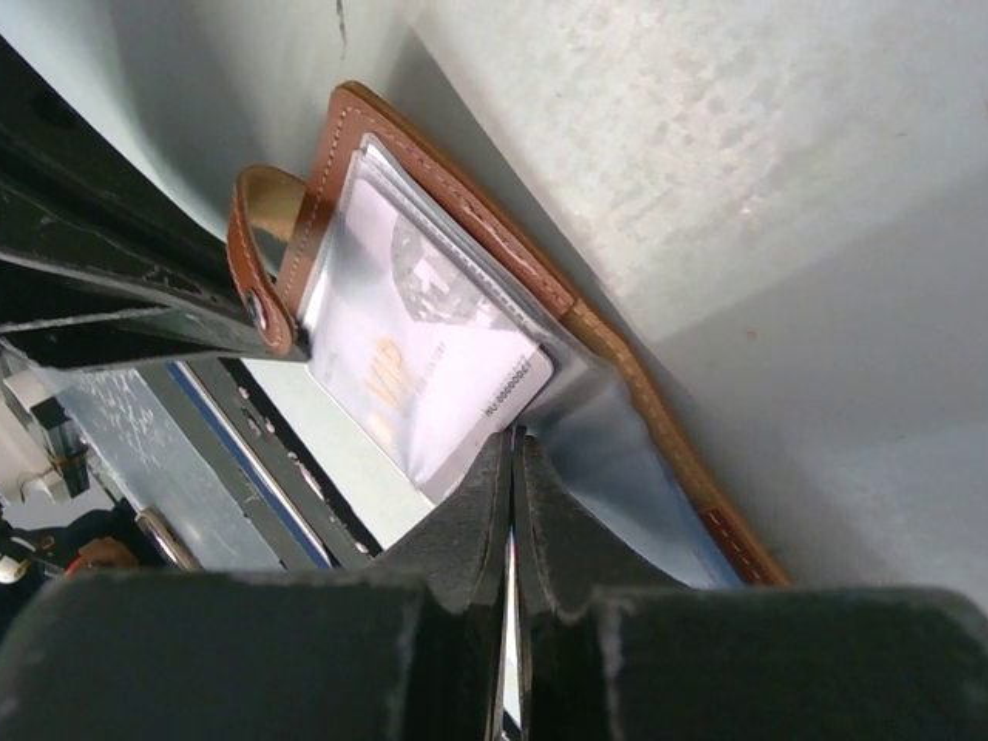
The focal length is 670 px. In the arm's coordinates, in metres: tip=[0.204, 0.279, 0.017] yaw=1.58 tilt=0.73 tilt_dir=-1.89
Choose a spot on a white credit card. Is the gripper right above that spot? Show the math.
White credit card: at (428, 366)
Going straight down, the gripper lands at: (531, 429)
Offset right in the image ≈ -0.021 m
Offset up in the image ≈ 0.014 m
Image right, in the arm's axes = (cos(yaw), sin(yaw)) = (cos(1.58), sin(1.58)) = (-0.009, 1.000)
Image up, in the arm's axes = (-sin(yaw), cos(yaw)) = (-1.000, -0.009)
Move = offset right · image right + offset up · image up = -0.021 · (-0.009, 1.000) + 0.014 · (-1.000, -0.009) = (-0.014, -0.021) m
Goal = tip + move = (0.204, 0.279) + (-0.014, -0.021) = (0.190, 0.258) m
Distance to move = √((-0.014)² + (-0.021)²) = 0.025 m
Lined up (within 0.02 m)? 0.025 ≥ 0.02, so no
